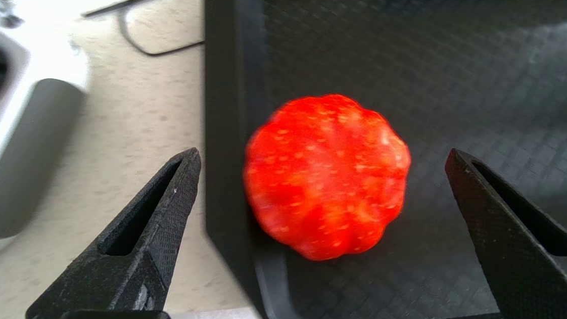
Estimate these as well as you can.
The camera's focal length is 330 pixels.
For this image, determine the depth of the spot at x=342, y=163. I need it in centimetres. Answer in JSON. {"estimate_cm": 15.8}
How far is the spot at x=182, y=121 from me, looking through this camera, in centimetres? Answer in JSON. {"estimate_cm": 25.3}
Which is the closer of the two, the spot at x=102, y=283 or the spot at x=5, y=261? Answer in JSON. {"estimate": "spot at x=102, y=283"}
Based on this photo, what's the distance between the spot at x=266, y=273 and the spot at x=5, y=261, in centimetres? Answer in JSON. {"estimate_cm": 18.6}
